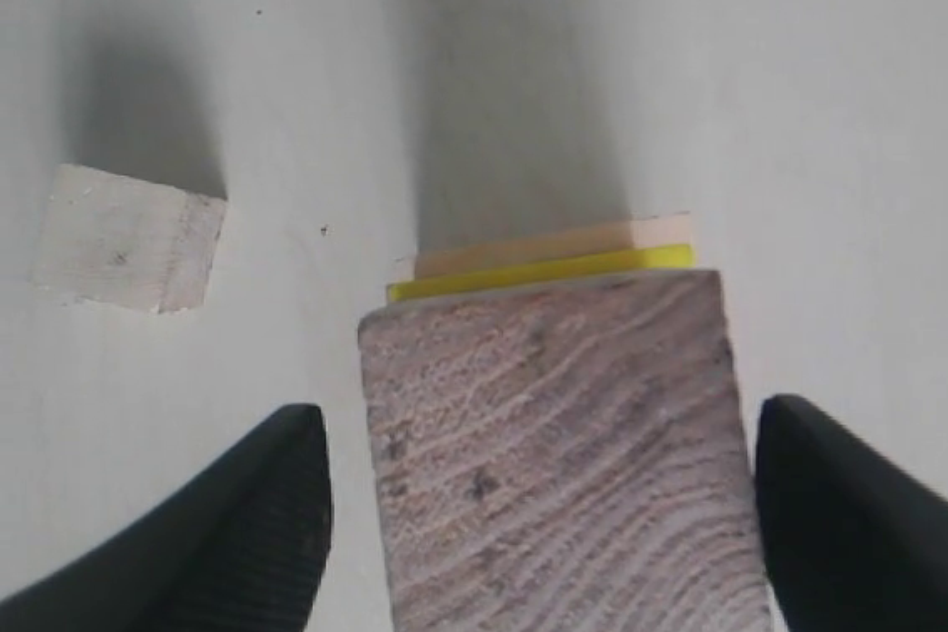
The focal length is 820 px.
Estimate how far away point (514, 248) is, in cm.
30.2
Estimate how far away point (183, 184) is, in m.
0.295
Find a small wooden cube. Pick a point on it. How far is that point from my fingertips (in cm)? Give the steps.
Where the fingertips would meet: at (543, 461), depth: about 12.0 cm
Small wooden cube: at (127, 243), depth: about 25.4 cm
Forward = object depth - fingertip depth = 25.4 - 12.0 = 13.4 cm
Right of the fingertips: about -12.5 cm
Down from the fingertips: about -3.0 cm
Straight-line distance = sqrt(forward^2 + right^2 + down^2) = sqrt(13.4^2 + (-12.5)^2 + (-3.0)^2) = 18.6 cm
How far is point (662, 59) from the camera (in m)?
0.308
